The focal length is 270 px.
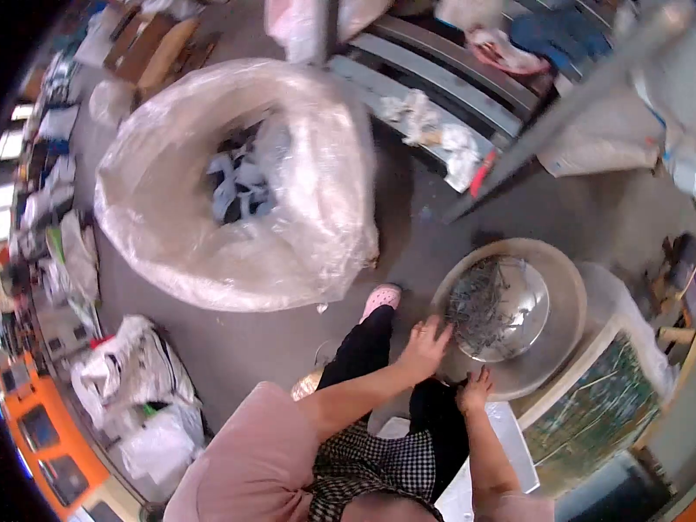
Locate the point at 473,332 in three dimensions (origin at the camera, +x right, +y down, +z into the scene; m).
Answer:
(0.438, 0.255, 0.846)

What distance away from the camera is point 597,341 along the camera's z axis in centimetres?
53.1

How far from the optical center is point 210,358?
1.231 m

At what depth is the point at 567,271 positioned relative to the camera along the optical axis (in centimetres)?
63.4

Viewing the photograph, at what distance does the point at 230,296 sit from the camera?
571 mm

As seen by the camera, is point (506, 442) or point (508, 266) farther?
point (508, 266)

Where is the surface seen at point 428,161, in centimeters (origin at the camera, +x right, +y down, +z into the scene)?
(26.1, -33.7, 82.8)

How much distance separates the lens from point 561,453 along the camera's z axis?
615 mm

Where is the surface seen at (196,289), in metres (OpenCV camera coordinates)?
(-0.354, 0.062, 0.544)

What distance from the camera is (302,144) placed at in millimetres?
501

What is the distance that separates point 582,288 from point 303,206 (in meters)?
0.857

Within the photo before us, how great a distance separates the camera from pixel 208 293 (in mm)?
553

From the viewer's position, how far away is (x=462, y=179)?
20.42 inches

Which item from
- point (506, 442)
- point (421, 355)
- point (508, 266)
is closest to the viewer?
point (421, 355)

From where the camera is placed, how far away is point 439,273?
0.878 meters

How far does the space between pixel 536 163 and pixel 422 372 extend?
32.29 inches

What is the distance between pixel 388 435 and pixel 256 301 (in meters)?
0.777

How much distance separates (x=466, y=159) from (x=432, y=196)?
337mm

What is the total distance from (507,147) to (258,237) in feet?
2.100

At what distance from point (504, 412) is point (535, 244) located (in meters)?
0.590

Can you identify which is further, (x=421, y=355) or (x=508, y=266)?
(x=508, y=266)

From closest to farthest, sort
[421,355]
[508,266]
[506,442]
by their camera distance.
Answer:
[421,355], [506,442], [508,266]
